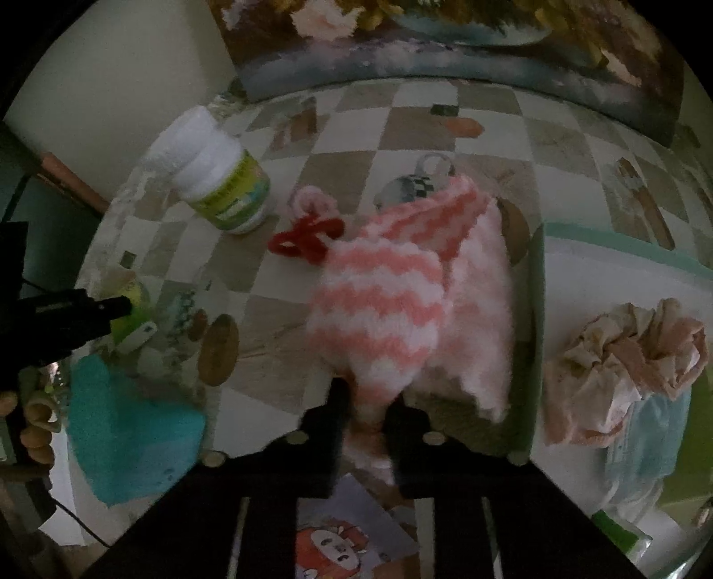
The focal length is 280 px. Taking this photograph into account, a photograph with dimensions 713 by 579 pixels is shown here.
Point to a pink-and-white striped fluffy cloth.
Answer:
[396,303]

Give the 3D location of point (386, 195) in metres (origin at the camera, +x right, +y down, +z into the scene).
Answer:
(0.017, -0.081, 0.174)

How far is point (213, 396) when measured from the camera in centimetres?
16.6

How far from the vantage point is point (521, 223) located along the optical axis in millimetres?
142

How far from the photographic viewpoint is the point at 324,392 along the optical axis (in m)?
0.147

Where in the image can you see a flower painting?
[445, 40]

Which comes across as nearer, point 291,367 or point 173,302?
point 291,367

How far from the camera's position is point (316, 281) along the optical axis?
0.169 meters

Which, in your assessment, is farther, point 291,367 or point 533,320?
point 291,367

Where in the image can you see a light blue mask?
(645, 450)

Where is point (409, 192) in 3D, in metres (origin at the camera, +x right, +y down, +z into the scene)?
(0.032, -0.081, 0.170)

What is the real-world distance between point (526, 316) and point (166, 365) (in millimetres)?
265

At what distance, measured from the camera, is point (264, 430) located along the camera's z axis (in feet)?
0.491

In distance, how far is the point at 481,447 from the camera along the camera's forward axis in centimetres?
11.7

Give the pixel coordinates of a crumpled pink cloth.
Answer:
(632, 356)

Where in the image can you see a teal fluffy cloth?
(129, 440)

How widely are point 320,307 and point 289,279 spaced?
6.2 cm

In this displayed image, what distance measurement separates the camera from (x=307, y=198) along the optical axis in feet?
0.522

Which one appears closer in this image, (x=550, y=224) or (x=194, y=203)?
(x=550, y=224)

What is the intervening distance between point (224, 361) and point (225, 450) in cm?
6.2

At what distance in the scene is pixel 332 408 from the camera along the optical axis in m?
0.092

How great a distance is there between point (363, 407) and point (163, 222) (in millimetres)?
309

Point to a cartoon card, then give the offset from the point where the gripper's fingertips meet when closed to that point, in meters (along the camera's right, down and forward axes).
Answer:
[338,543], offset (-0.013, 0.083, -0.025)
